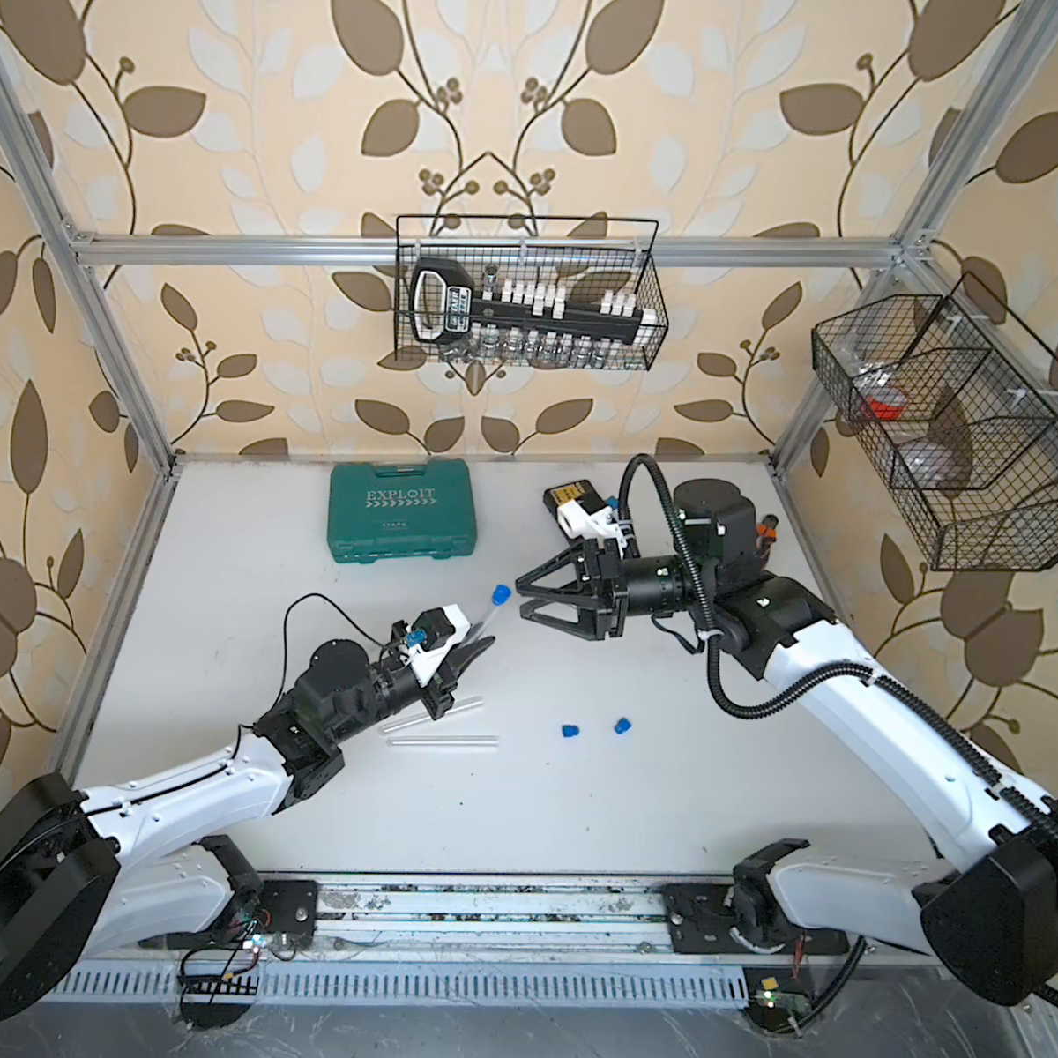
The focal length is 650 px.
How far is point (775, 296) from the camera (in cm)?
101.0
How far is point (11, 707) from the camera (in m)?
0.845
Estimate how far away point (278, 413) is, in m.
1.188
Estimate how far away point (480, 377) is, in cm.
112.4
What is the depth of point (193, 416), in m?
1.199
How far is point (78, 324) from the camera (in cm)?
100.3
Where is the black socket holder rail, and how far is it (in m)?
(443, 307), 0.864 m
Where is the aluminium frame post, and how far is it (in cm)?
(106, 310), 102.0 cm
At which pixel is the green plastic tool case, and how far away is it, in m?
(380, 509), 1.089 m
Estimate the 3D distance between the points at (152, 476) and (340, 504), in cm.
42.1
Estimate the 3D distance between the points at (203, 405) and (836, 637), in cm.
103.8
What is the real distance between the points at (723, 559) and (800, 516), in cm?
75.9
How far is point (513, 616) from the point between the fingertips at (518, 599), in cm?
3.3
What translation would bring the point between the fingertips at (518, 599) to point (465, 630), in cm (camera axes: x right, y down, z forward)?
-5.6, 2.8, -2.3
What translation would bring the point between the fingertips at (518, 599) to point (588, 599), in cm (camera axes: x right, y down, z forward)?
5.5, -0.9, -6.6
